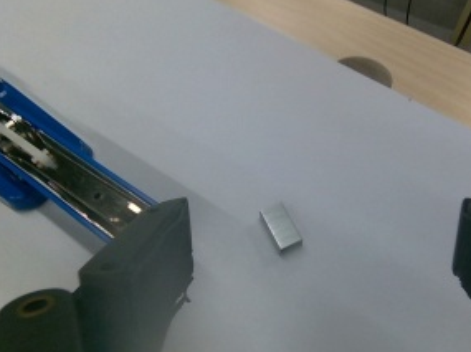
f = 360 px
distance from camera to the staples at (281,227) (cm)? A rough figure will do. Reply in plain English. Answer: The staples at (281,227) is at a depth of 18 cm.
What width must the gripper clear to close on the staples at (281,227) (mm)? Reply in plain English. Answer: The breadth of the staples at (281,227) is about 13 mm.
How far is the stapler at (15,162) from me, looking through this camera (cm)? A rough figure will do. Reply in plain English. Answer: The range from the camera to the stapler at (15,162) is 17 cm.
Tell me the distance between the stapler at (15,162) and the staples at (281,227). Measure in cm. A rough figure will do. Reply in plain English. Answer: The distance from the stapler at (15,162) to the staples at (281,227) is 13 cm.
